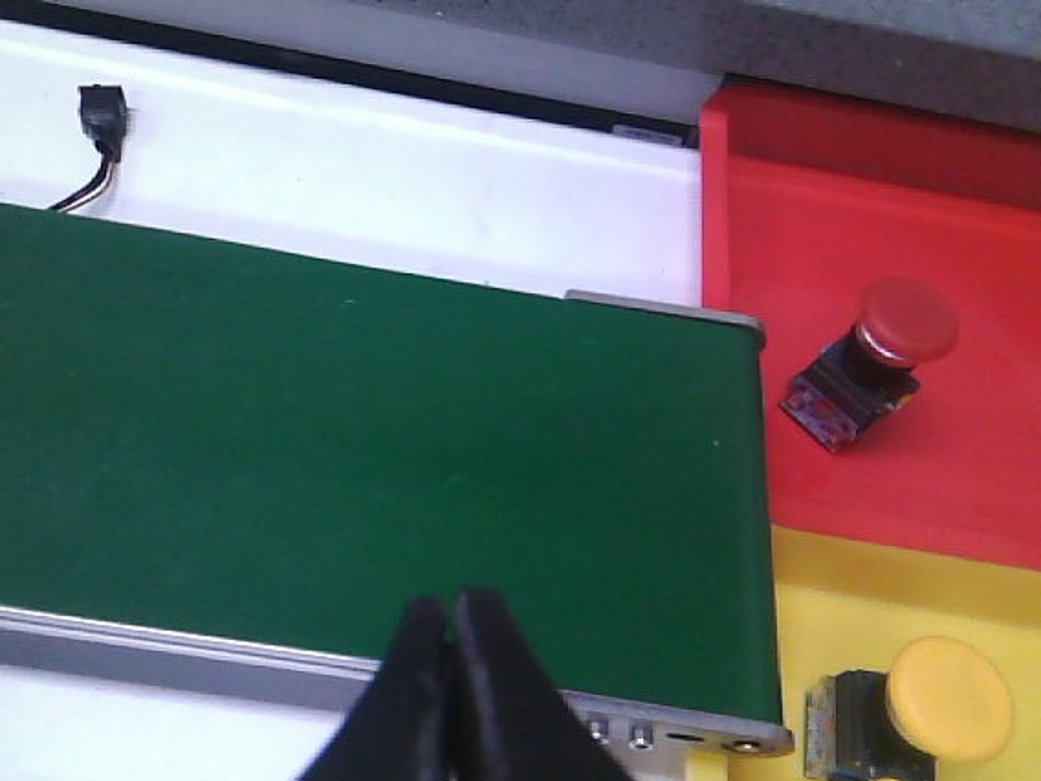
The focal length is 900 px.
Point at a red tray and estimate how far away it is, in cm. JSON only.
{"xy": [948, 202], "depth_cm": 49.2}
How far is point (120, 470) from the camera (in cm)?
29.2
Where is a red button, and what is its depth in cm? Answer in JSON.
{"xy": [873, 360], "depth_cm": 35.7}
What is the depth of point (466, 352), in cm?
32.8
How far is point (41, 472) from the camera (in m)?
0.289
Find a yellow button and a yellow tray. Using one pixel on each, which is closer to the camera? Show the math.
Yellow button: pixel (904, 715), depth: about 27.4 cm
Yellow tray: pixel (968, 607), depth: about 36.6 cm
Comparison: 27.4 < 36.6
Answer: yellow button
